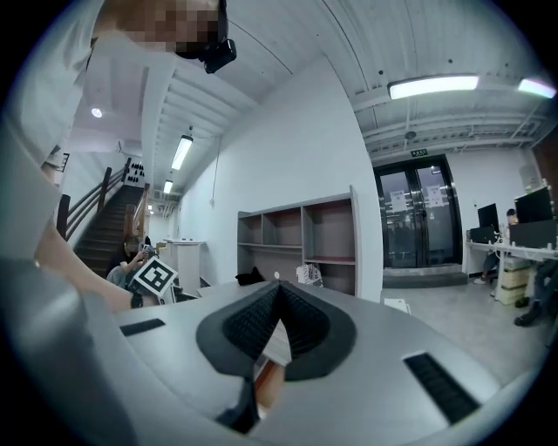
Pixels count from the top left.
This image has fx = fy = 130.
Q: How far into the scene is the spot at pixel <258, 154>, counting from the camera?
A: It's about 48.0 in away.
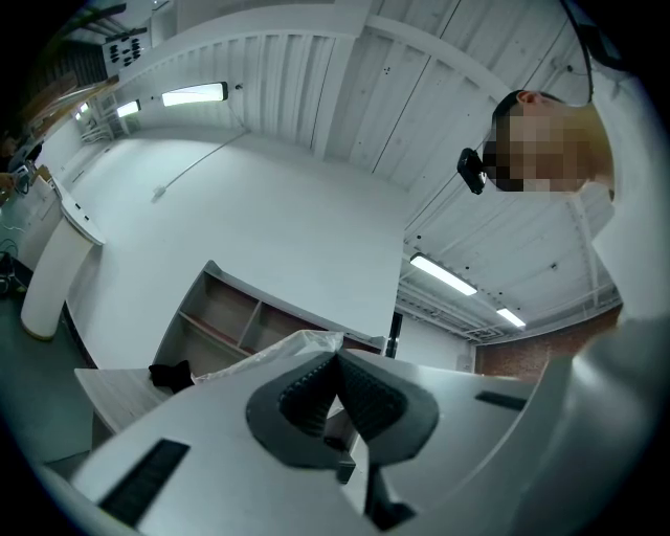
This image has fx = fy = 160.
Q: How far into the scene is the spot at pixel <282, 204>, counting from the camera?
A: It's about 40.5 in away.
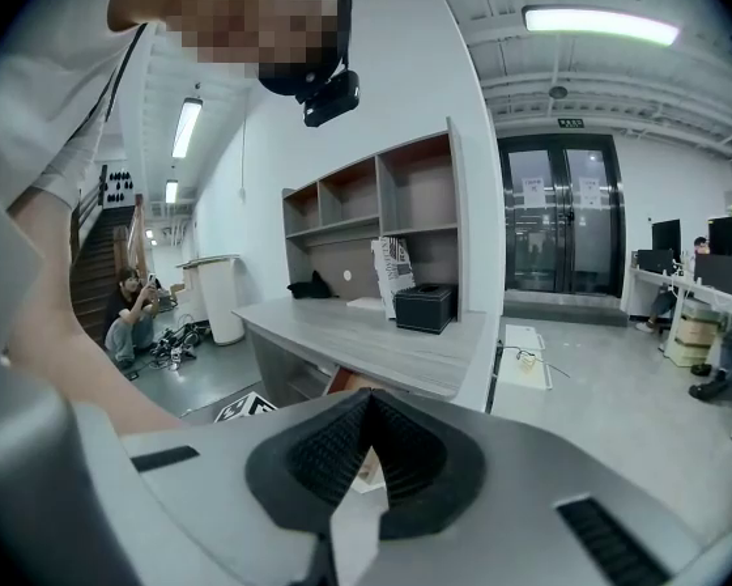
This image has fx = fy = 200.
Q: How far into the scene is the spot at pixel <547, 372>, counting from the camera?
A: It's about 30.3 in away.
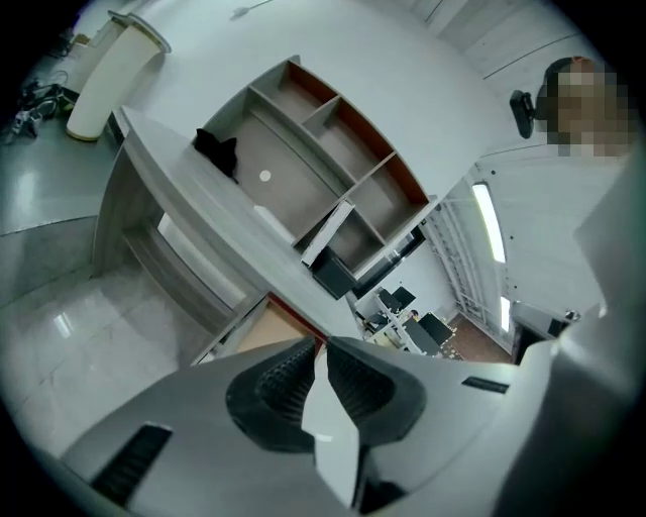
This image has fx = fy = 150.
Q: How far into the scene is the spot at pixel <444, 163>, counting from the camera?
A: It's about 24.4 in away.
